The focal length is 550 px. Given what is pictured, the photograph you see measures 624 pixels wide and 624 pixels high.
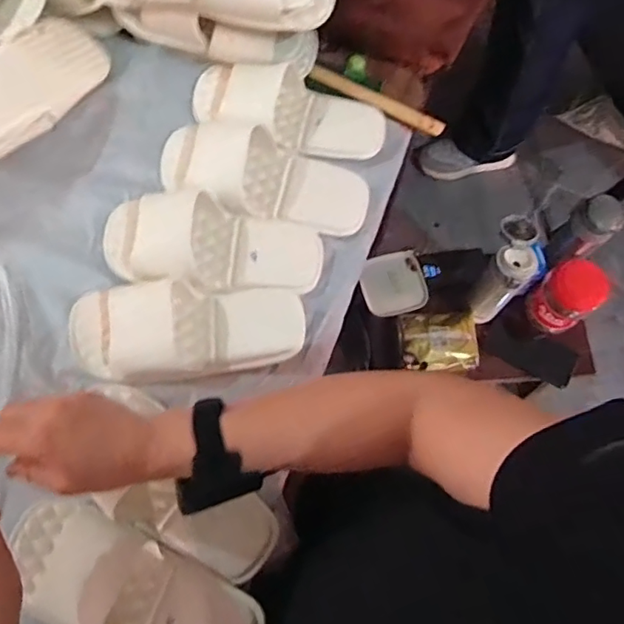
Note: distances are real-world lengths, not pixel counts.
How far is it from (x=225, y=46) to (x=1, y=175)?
296 millimetres

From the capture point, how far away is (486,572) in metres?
0.618

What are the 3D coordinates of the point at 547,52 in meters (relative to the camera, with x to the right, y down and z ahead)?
(0.476, -0.524, 1.119)

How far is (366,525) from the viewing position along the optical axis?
2.189 ft

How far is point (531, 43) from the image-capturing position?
3.613 ft

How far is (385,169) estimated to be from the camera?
66.6 cm

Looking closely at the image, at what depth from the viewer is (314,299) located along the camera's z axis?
0.598m

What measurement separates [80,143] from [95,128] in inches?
1.10

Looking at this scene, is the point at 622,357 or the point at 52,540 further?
the point at 622,357

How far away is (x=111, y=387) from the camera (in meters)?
0.551

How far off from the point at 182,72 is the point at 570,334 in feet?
2.526

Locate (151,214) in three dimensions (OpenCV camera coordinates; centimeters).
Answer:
(-16.5, -10.1, 56.8)

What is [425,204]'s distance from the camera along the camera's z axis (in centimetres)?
135.5

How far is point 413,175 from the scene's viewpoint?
1.349 m

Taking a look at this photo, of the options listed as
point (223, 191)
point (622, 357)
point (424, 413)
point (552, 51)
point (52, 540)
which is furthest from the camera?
point (622, 357)

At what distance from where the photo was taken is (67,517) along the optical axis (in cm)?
50.9

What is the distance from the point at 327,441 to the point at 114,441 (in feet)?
0.522

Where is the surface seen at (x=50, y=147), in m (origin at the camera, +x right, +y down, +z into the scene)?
(-0.304, -0.191, 0.644)

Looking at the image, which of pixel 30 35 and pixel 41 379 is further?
pixel 30 35

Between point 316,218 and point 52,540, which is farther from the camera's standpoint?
point 316,218

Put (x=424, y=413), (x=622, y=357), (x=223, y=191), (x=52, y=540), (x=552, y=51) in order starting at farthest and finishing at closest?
(x=622, y=357)
(x=552, y=51)
(x=223, y=191)
(x=52, y=540)
(x=424, y=413)

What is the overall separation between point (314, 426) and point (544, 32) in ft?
3.339

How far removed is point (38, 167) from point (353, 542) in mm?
571
